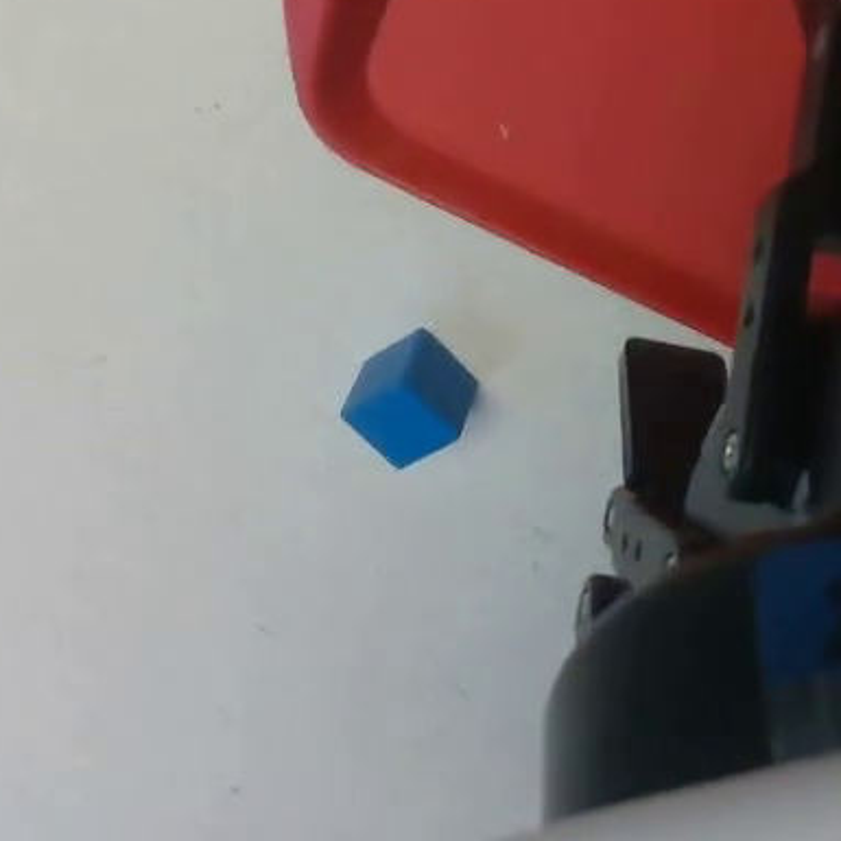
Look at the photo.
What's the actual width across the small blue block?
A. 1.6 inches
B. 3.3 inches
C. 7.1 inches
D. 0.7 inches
A
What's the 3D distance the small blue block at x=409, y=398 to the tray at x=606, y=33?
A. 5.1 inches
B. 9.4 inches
A
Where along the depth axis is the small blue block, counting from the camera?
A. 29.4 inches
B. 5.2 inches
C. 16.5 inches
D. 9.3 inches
C
